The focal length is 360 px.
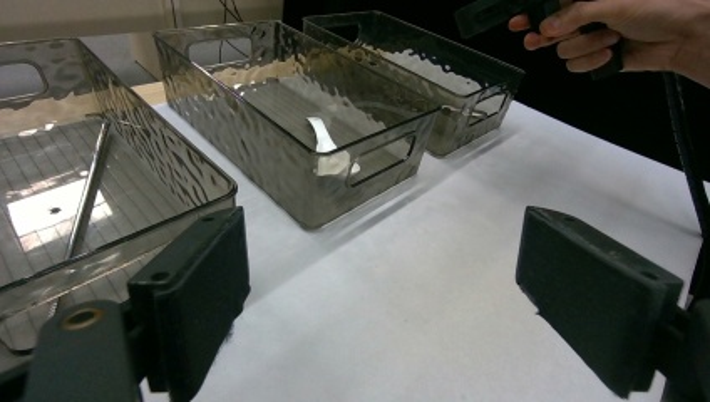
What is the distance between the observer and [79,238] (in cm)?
25.2

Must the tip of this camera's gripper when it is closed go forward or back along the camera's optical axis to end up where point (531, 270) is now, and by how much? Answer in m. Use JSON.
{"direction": "back", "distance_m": 0.024}

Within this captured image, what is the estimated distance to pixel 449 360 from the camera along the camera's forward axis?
22.9 cm

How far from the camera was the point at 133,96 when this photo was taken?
274 millimetres

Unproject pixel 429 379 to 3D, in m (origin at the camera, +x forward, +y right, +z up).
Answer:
(0.218, 0.045, -0.107)

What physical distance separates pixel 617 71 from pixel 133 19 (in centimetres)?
86.1

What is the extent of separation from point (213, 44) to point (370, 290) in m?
0.336

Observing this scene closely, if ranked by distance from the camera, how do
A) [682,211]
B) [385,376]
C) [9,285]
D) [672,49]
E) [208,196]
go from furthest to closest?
[682,211] → [672,49] → [208,196] → [385,376] → [9,285]

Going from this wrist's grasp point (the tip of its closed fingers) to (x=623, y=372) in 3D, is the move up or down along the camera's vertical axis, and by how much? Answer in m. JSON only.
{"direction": "down", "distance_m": 0.024}

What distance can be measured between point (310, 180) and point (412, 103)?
0.150m

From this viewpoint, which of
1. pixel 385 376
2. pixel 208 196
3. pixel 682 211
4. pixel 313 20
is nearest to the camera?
pixel 385 376

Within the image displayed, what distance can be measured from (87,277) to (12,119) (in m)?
0.267

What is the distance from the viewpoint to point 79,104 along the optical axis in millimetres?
350

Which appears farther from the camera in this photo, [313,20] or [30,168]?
[313,20]

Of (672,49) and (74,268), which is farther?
(672,49)

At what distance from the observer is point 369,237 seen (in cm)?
30.1

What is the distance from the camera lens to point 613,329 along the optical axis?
68 mm

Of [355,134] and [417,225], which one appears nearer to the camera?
[417,225]

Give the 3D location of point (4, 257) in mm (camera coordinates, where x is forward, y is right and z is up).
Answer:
(233, -226, -36)

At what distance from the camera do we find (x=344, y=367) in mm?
216

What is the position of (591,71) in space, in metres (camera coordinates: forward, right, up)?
(0.322, 0.212, 0.116)

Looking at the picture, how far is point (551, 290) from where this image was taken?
0.083 meters

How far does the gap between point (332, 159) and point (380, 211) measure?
0.296 ft

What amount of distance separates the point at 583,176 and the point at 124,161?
489 millimetres

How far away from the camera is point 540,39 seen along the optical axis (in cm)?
33.7

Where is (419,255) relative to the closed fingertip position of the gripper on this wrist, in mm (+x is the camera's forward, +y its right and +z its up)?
(180, 42, -36)

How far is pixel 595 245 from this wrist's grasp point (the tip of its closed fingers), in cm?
5.6
